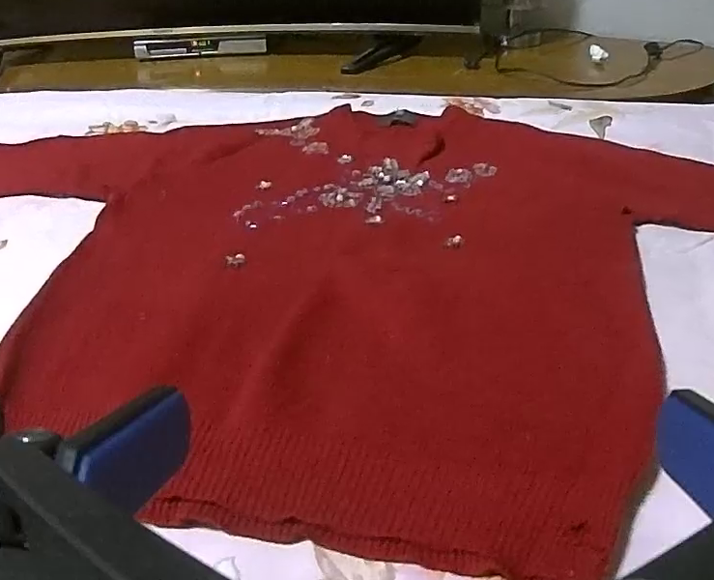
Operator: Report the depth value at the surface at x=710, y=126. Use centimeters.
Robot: 57.4
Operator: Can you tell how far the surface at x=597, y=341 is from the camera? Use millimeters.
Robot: 321
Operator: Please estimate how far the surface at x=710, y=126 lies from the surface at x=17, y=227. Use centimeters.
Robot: 60.2
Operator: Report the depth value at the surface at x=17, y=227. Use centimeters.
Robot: 55.1
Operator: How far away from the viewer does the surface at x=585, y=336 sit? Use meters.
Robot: 0.325
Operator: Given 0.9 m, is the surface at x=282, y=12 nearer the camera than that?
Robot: no
